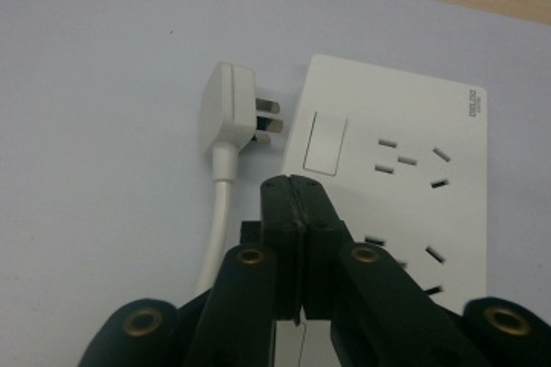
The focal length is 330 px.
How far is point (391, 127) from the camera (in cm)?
14.9
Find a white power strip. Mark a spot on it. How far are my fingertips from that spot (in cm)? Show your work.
Where the fingertips would meet: at (285, 202), depth ≈ 11.2 cm
White power strip: at (387, 141), depth ≈ 14.6 cm
Ahead = object depth − fingertip depth = 14.6 − 11.2 = 3.4 cm
Right of the fingertips ≈ 4.8 cm
Down from the fingertips ≈ -2.5 cm
Total distance = √(ahead² + right² + down²) = √(3.4² + 4.8² + (-2.5)²) = 6.4 cm
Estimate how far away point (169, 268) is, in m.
0.150
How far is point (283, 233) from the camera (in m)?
0.075
